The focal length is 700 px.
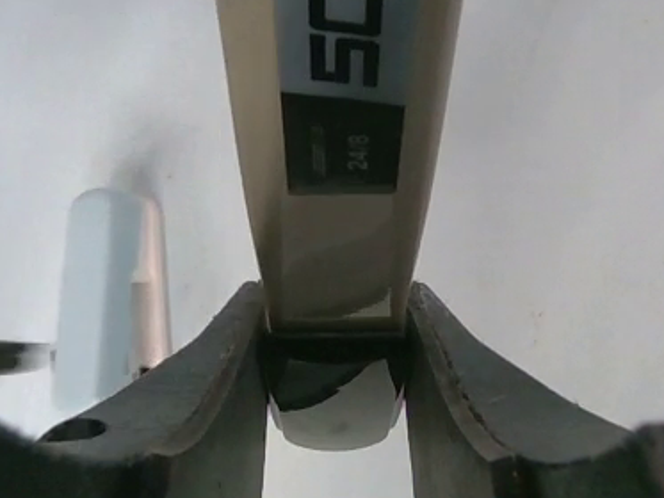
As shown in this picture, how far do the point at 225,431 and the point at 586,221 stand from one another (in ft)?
0.759

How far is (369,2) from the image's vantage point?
0.070m

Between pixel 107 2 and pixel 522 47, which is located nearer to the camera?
pixel 522 47

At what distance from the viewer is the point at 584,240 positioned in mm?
277

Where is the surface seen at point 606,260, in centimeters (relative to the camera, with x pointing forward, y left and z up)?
(27.4, -10.9, -0.4)

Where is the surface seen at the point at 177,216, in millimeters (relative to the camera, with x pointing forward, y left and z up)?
(354, 78, 17)

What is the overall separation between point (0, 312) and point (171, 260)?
11.9 cm

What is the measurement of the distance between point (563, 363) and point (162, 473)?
24.9cm

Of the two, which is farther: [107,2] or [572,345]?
[107,2]

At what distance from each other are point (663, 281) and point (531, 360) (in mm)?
60

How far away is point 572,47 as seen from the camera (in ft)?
0.924

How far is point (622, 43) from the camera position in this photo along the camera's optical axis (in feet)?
0.900

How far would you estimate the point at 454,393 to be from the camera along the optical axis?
8.6 cm

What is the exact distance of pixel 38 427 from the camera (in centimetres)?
38.3

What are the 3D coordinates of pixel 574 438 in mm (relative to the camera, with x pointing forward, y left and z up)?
(70, -24, -19)

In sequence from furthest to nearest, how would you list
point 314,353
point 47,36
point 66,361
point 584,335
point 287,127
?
point 47,36 > point 66,361 > point 584,335 > point 314,353 > point 287,127

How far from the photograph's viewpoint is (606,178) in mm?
275

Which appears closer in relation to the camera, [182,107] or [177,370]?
[177,370]

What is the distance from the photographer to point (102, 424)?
0.250ft

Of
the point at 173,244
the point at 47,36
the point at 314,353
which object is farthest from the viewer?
the point at 47,36

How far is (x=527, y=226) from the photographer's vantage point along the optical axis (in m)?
0.287

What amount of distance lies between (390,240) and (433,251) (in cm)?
20.3

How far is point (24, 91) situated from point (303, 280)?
0.351 m
